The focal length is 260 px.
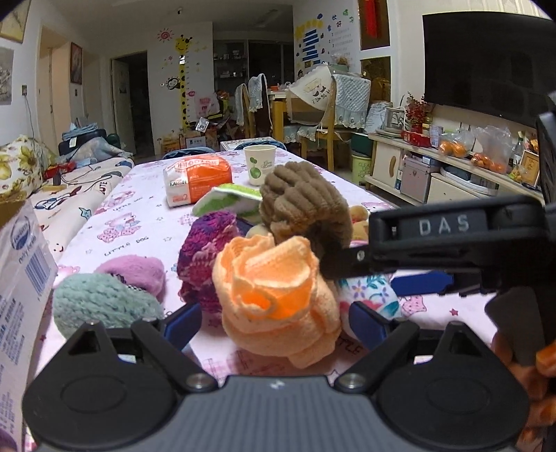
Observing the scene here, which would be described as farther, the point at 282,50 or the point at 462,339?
the point at 282,50

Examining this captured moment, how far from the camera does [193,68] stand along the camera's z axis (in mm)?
3111

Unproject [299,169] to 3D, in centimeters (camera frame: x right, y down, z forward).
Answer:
(1.5, -4.8, 16.1)

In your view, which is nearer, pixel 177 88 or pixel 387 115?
pixel 387 115

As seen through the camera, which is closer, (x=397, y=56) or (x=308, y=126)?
(x=397, y=56)

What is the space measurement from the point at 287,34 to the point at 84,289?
200.17 inches

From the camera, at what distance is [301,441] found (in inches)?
1.60

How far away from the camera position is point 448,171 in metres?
1.116

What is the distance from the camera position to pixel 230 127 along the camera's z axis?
3.789 m

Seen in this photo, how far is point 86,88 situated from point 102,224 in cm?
357.8

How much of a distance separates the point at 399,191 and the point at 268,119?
1271 millimetres

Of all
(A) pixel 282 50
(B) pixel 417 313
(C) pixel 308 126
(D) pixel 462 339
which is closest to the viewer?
(D) pixel 462 339

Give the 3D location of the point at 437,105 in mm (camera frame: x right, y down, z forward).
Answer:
(1034, -896, 1262)

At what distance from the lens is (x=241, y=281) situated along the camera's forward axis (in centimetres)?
10.5

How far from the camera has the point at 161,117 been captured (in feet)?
10.847

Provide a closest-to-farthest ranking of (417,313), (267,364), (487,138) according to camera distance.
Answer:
(267,364) < (417,313) < (487,138)

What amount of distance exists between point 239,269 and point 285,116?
2181 mm

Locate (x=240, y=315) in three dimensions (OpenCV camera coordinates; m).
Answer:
(-0.015, 0.031, 0.109)

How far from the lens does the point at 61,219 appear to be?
62.9cm

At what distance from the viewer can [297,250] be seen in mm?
112

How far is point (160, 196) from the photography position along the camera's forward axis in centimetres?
49.0

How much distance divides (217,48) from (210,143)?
1859mm

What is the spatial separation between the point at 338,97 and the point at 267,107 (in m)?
0.640
